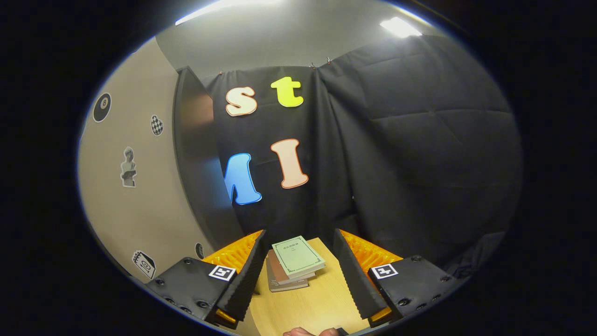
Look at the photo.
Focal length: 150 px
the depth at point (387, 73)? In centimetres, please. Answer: Measured from the camera, point (387, 73) is 52.5 cm away.
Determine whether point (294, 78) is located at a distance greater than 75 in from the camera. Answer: nope
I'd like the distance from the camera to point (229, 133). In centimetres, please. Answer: The range from the camera to point (229, 133) is 72.6 cm.
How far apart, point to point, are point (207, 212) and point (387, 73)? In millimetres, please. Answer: Going straight from point (207, 212) to point (387, 73) covers 1026 mm.
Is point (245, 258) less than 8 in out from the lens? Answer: yep
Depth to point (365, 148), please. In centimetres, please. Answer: Along the camera's viewing axis, point (365, 148) is 74.5 cm out.
